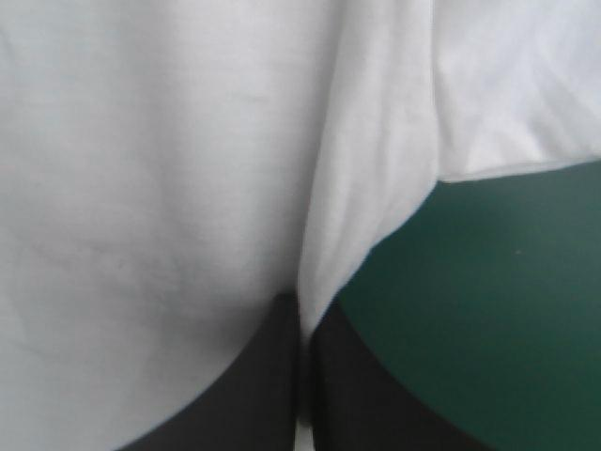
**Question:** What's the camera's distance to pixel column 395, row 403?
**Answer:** Approximately 72 mm.

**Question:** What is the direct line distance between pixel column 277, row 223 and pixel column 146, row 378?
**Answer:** Approximately 53 mm.

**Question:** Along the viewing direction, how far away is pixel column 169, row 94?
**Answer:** Approximately 90 mm.

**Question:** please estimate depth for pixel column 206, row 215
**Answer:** Approximately 99 mm.

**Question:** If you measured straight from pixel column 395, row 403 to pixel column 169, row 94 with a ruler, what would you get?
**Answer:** Approximately 68 mm.

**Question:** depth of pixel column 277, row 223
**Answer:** Approximately 102 mm.

